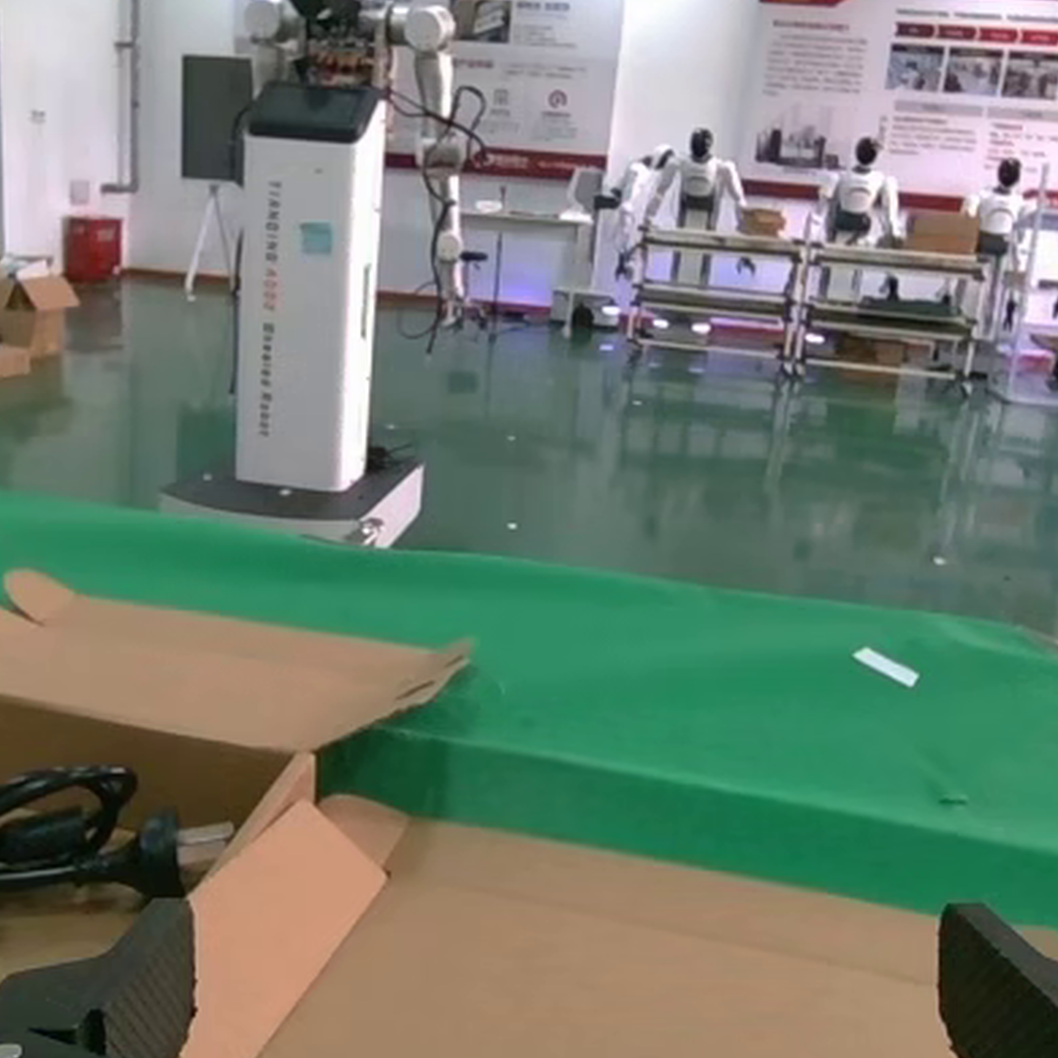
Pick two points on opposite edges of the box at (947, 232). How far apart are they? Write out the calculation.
True size ≈ 35.5 cm
Edge pixels: (908, 229), (978, 236)
Apparent size = √((978 − 908)² + (236 − 229)²) = 70 px
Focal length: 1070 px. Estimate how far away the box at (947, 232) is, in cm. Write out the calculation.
Depth = focal length × true size / apparent size = 1070 × 35.5 / 70 = 542.6 cm
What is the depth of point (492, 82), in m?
6.425
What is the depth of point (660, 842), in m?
0.480
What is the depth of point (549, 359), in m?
5.810
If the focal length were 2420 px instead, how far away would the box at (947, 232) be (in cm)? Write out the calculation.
Depth = focal length × true size / apparent size = 2420 × 35.5 / 70 = 1227.3 cm
